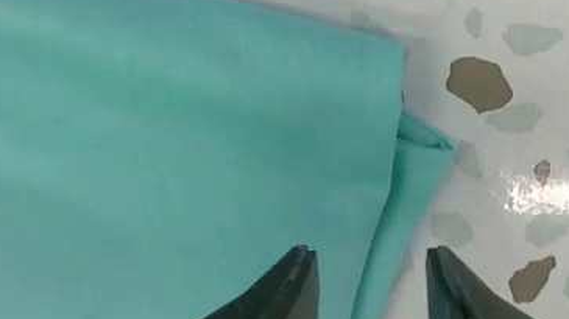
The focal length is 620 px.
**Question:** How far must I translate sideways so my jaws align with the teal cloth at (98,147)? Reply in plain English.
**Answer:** 3.3 inches to the left, approximately.

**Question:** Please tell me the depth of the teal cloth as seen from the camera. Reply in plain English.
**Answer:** About 7.4 inches.

